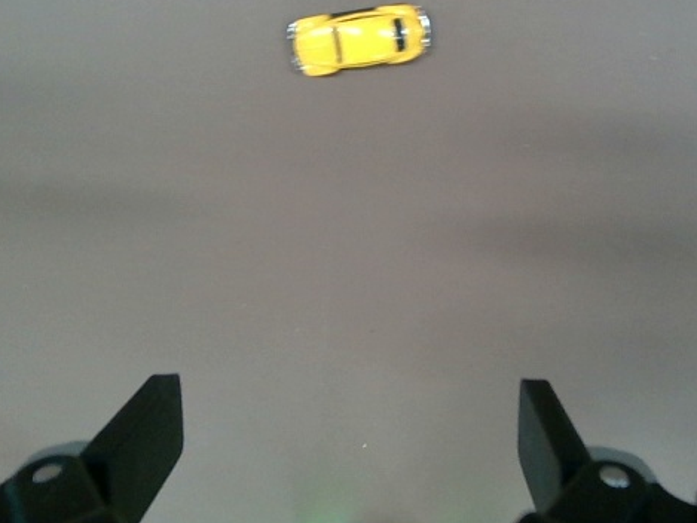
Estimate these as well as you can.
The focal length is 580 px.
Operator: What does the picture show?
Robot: A small yellow toy car lies on a plain grey surface, with two black gripper fingers at the bottom of the view.
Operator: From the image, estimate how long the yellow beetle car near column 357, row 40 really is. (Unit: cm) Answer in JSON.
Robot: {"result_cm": 11.2}
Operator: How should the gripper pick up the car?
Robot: Gently, by its long sides.
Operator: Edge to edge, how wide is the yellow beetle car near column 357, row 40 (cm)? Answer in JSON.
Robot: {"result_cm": 4.6}
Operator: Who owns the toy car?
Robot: I can't tell from the photo who owns it.
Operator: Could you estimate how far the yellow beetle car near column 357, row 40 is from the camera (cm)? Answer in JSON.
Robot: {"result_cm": 45.1}
